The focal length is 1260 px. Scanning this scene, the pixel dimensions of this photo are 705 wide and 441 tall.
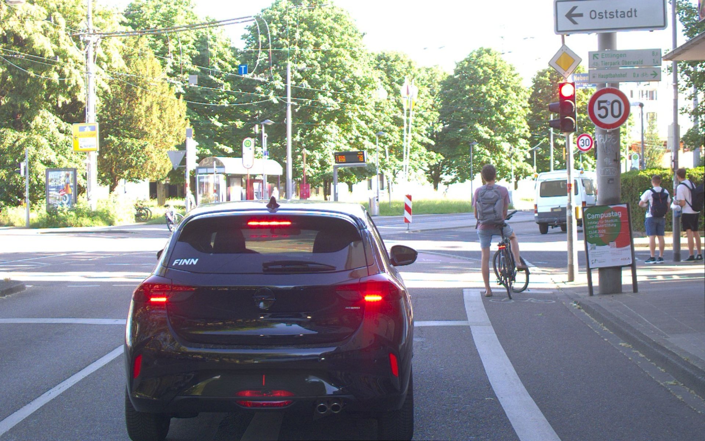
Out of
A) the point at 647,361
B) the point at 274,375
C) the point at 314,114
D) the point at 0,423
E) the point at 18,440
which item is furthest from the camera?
the point at 314,114

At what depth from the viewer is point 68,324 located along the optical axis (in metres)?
14.1

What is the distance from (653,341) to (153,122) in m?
52.6

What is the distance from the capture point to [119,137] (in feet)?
204

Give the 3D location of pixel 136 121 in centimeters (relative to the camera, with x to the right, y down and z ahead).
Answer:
(-1084, -473, 6370)

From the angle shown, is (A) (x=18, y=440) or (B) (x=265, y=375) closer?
(B) (x=265, y=375)

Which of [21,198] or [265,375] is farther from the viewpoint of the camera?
[21,198]

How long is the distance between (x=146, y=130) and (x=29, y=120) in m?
5.76

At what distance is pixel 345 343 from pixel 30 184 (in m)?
55.9

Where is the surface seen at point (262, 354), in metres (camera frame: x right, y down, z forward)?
(-0.48, 0.75, 6.92)

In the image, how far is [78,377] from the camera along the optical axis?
399 inches

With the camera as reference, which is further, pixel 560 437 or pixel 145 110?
pixel 145 110

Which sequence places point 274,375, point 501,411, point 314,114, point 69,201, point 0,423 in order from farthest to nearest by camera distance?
point 314,114
point 69,201
point 501,411
point 0,423
point 274,375

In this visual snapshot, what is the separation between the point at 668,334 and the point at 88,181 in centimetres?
4647

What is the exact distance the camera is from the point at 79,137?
60.9 metres

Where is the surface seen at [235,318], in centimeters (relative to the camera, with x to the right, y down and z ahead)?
(-63, 56, 697)

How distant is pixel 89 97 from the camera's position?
60.1 m

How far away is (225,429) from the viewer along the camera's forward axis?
24.5 feet

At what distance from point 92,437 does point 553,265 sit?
18.3 metres

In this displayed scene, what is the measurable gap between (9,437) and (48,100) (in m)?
53.5

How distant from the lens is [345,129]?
75.5m

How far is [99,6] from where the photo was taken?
64423 mm

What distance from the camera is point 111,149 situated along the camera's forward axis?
5487 cm
